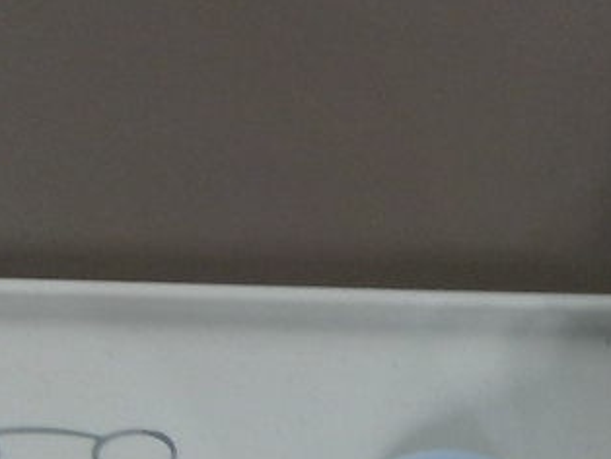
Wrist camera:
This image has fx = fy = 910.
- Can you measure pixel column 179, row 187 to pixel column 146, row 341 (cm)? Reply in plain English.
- Going straight from pixel column 179, row 187 to pixel column 146, row 341 covers 4.0 cm.
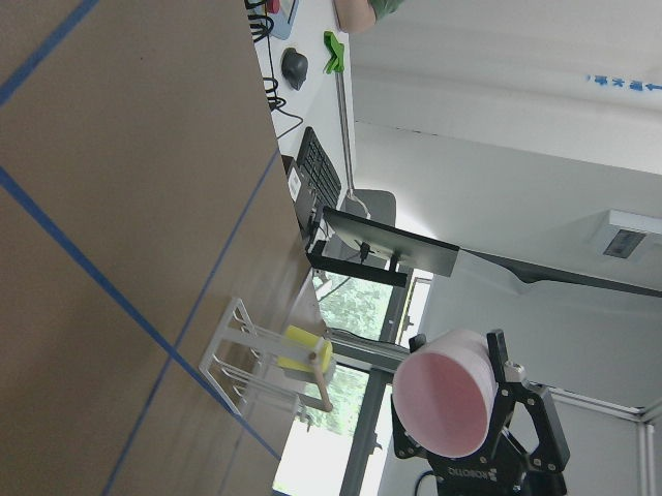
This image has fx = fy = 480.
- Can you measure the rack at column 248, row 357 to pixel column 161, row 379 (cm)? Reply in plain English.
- Going straight from the rack at column 248, row 357 to pixel column 161, row 379 covers 22.4 cm.
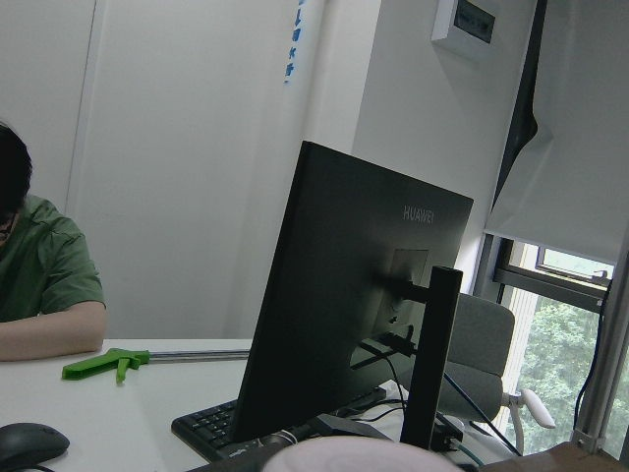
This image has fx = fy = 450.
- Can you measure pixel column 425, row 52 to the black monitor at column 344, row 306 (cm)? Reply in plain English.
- Going straight from pixel column 425, row 52 to the black monitor at column 344, row 306 covers 171.6 cm.
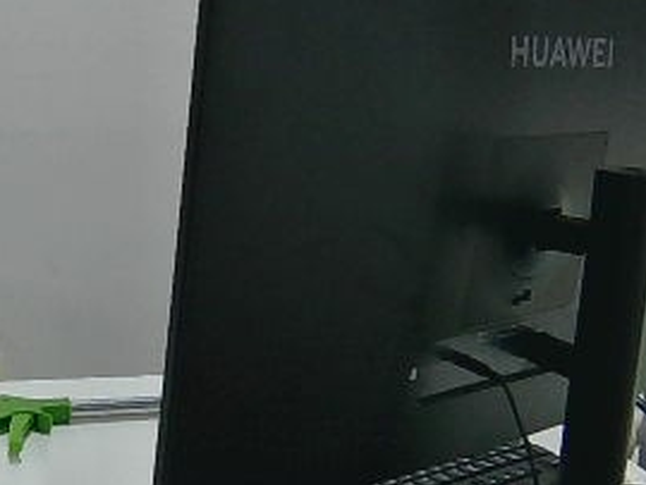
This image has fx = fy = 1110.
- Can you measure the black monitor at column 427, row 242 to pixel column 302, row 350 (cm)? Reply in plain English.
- Going straight from the black monitor at column 427, row 242 to pixel column 302, row 350 covers 10.1 cm.
